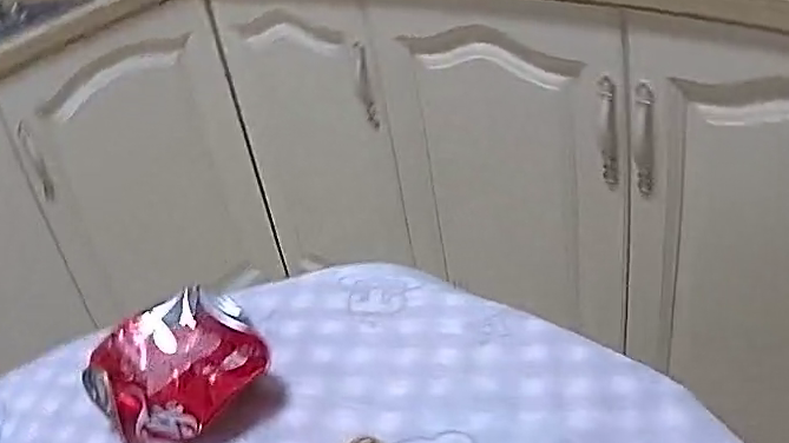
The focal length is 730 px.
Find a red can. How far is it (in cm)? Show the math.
Pixel: (175, 362)
Opposite edges: (111, 417), (243, 313)
Apparent size = √((243 - 111)² + (417 - 313)²) = 168 px
Physical size ≈ 9.1 cm
Distance from the camera = focal length · physical size / apparent size = 730 · 9.1 / 168 = 39.5 cm
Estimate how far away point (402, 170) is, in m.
1.13
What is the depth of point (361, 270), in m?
0.48
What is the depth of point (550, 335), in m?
0.39
